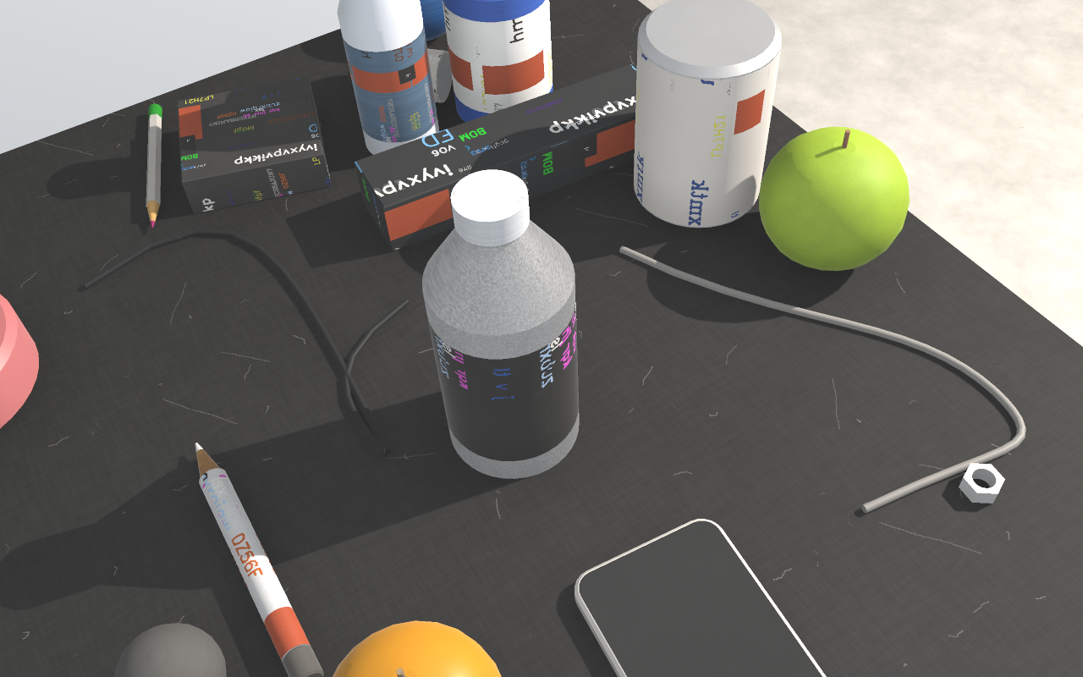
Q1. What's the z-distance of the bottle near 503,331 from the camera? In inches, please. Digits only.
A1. 16.6

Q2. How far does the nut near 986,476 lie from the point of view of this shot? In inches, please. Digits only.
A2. 19.2

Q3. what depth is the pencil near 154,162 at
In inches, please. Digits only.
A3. 25.8

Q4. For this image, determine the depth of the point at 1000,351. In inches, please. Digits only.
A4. 21.2

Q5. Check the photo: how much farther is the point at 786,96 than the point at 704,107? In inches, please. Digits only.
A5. 44.8

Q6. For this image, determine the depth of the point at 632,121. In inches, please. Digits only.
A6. 24.6

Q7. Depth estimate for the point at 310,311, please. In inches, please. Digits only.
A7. 22.6

